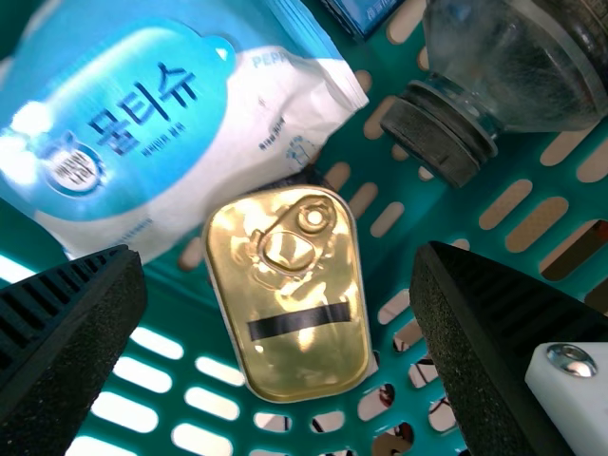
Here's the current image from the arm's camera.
Q: Is the distance from the camera to the gold tin at pixel (x=290, y=347) greater than the distance to the black cap at pixel (x=440, y=131)?
A: yes
Q: Compute the depth of pixel (x=354, y=427) in camera coordinates. Measure in centimeters. Tell me briefly.
A: From where the picture was taken, pixel (x=354, y=427) is about 15.9 centimetres away.
Q: For this image, determine the depth of pixel (x=488, y=224). Measure in centimeters. Tell me briefly.
A: Pixel (x=488, y=224) has a depth from the camera of 15.3 centimetres.
